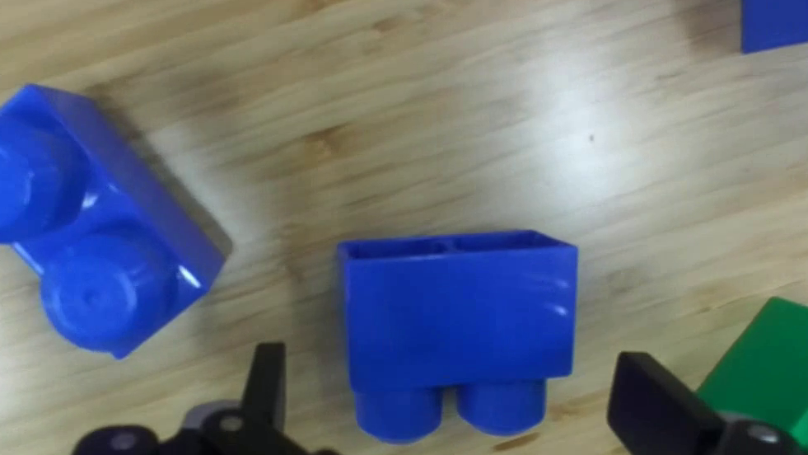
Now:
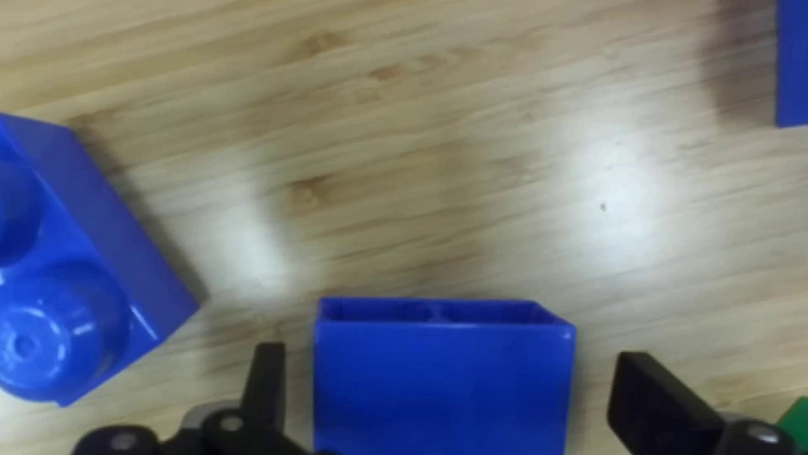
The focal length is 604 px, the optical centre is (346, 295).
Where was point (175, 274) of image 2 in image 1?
[201, 231]
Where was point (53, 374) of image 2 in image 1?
[123, 323]
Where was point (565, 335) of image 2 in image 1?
[568, 257]
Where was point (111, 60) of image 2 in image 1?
[122, 28]
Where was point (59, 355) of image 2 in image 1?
[129, 304]
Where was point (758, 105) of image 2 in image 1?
[725, 33]
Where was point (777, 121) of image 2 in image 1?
[743, 47]
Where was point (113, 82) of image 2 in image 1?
[125, 49]
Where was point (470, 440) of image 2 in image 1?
[492, 356]
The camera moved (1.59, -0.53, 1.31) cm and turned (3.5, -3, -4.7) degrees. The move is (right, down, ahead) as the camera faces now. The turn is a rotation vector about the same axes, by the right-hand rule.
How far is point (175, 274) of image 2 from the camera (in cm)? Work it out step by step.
Match in image 1: (201, 231)
Lens distortion: small
Without the rotation = (201, 231) rotated by (-3.5, 3, 4.7) degrees = (239, 258)
Shift in x = 239 - 175 = 64 px
Pixels from centre = 239 - 346 = -107 px
Depth = (focal length · move right - pixels from centre · move ahead) / shift = (604 · 1.59 - (-107) · 1.31) / 64 = (960.36 - (-140.17)) / 64 = 1100.53 / 64 = 17.2 cm
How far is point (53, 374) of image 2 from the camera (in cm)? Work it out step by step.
Match in image 1: (123, 323)
Lens distortion: small
Without the rotation = (123, 323) rotated by (-3.5, 3, 4.7) degrees = (154, 342)
Shift in x = 154 - 53 = 101 px
Pixels from centre = 154 - 346 = -192 px
Depth = (focal length · move right - pixels from centre · move ahead) / shift = (604 · 1.59 - (-192) · 1.31) / 101 = (960.36 - (-251.52)) / 101 = 1211.88 / 101 = 12.0 cm
